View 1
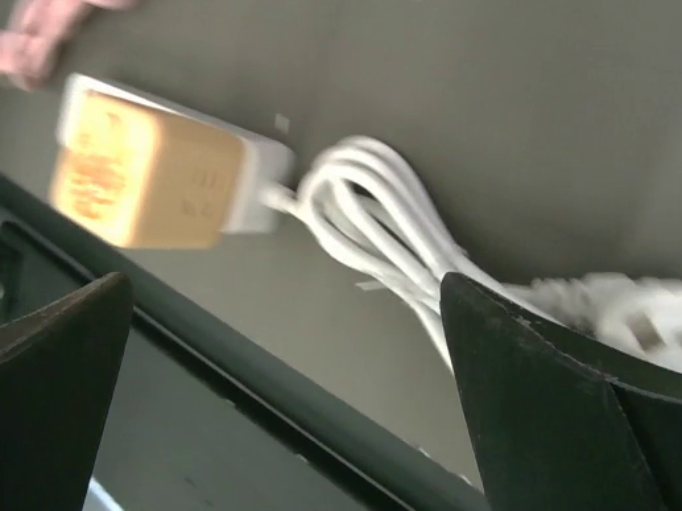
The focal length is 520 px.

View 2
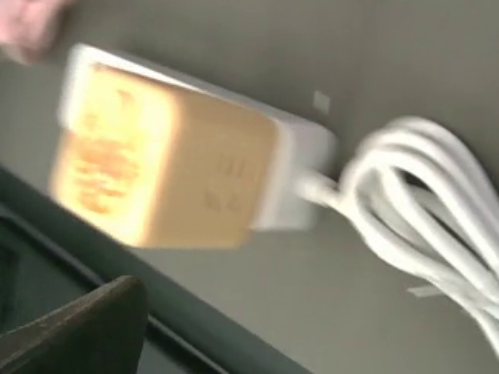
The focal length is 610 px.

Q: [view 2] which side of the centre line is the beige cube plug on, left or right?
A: left
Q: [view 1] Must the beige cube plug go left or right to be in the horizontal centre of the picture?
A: right
